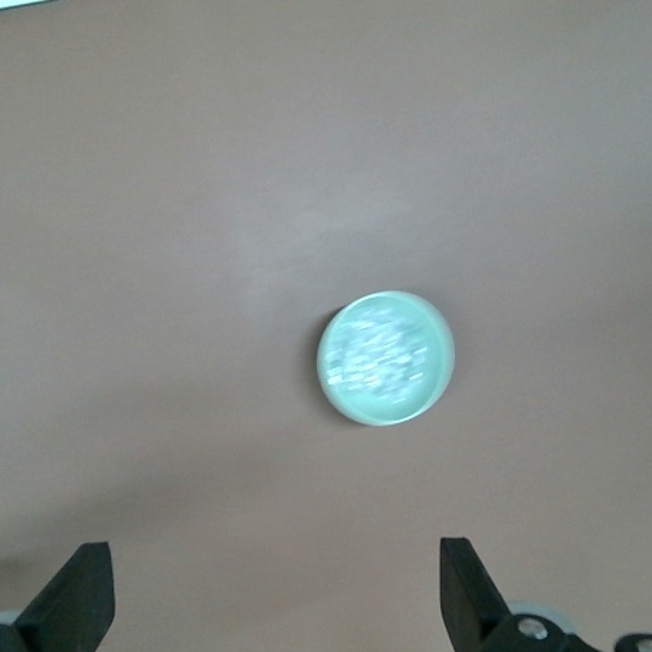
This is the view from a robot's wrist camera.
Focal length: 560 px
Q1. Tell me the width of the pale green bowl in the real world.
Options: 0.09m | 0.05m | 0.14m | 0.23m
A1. 0.14m

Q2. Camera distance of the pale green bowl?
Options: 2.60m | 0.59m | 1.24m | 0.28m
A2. 0.59m

